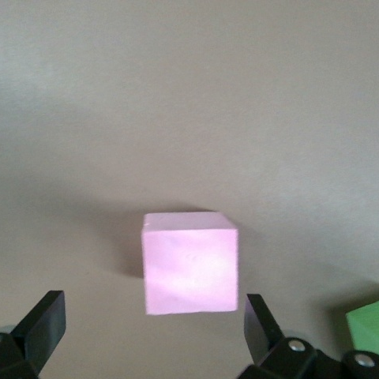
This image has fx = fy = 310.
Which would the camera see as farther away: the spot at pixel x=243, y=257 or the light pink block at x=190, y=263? The spot at pixel x=243, y=257.
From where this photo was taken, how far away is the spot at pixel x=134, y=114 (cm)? The depth is 24.6 centimeters.
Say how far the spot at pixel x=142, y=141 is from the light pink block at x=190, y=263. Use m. Roughly 0.108 meters.
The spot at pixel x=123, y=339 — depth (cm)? The depth is 27.0 centimeters.
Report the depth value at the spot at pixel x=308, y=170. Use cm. It's about 26.5 centimeters away.
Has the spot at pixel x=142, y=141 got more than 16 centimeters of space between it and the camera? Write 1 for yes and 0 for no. 1
